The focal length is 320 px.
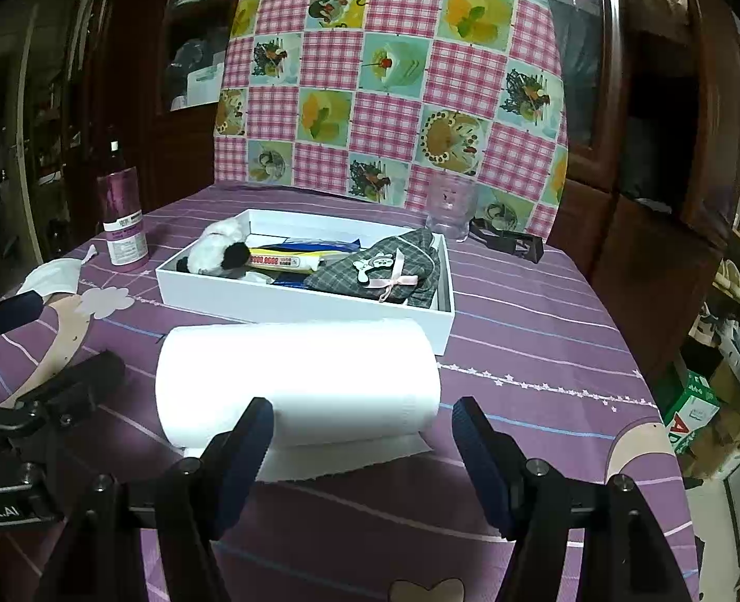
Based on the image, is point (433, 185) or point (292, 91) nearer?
point (433, 185)

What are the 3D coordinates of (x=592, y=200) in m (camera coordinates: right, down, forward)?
(0.447, -0.208, 0.509)

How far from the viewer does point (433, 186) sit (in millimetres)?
471

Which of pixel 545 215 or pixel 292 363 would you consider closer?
pixel 292 363

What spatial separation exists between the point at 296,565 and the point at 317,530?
0.02m

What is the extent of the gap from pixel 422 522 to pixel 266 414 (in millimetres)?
100

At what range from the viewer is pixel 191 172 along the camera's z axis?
72.8 centimetres

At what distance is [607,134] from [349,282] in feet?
1.98

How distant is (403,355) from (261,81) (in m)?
0.67

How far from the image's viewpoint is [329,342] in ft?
0.53

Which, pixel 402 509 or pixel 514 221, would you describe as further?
pixel 514 221

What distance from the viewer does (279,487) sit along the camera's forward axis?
0.14m

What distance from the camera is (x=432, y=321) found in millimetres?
236

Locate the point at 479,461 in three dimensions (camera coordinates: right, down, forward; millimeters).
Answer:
(34, 48, 86)

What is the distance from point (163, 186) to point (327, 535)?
39.11 inches

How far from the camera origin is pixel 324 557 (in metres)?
0.11

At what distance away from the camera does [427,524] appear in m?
0.13

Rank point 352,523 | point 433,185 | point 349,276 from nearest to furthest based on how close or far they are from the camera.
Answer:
point 352,523 < point 349,276 < point 433,185

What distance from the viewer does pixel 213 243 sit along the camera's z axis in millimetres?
257

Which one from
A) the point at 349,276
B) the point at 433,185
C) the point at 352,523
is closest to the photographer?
the point at 352,523

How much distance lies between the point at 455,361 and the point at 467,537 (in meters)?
0.14

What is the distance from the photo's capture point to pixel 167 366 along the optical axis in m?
0.13

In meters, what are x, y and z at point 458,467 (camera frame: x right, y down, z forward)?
(0.053, 0.097, 0.165)
